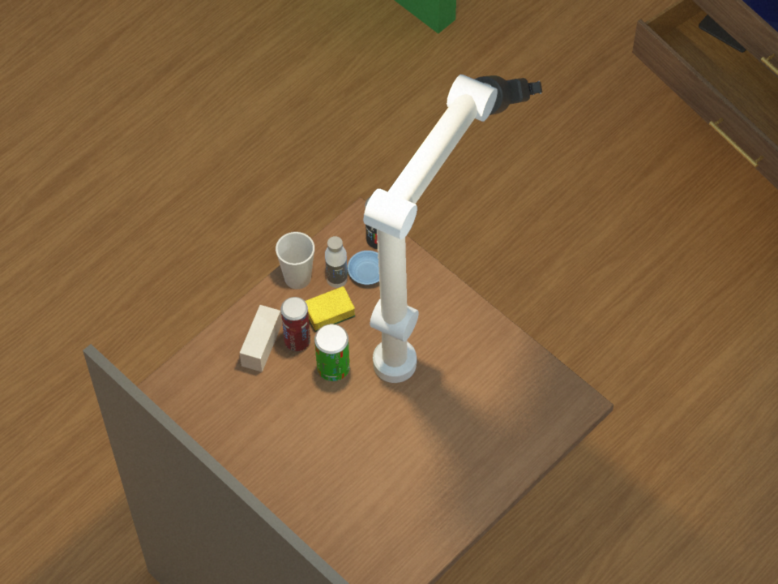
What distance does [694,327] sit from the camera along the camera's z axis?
15.833ft

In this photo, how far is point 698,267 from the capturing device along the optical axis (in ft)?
16.13

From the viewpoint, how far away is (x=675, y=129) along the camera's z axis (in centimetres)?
513.9

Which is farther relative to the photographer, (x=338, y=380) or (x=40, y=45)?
(x=40, y=45)

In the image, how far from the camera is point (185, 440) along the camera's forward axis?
137.06 inches

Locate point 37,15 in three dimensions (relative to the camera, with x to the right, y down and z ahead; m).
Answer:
(-0.982, -0.774, 5.355)

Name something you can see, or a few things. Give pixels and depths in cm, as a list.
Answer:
- block (261, 338): 380.5 cm
- bottle (335, 263): 384.7 cm

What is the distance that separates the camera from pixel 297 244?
389.1 centimetres

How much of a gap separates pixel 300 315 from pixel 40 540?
1.17 metres

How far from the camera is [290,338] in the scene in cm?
380.8

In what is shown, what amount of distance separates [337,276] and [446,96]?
1.42m

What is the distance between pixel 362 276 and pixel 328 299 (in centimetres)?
10.5

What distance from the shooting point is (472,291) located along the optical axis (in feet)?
12.87

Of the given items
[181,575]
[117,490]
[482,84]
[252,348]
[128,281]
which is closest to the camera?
[482,84]

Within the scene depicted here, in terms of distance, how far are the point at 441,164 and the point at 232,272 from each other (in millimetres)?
1576

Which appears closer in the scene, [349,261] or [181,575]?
[349,261]

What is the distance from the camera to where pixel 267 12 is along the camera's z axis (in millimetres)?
5354

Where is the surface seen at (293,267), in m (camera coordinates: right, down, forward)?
(-0.191, -0.049, 3.835)
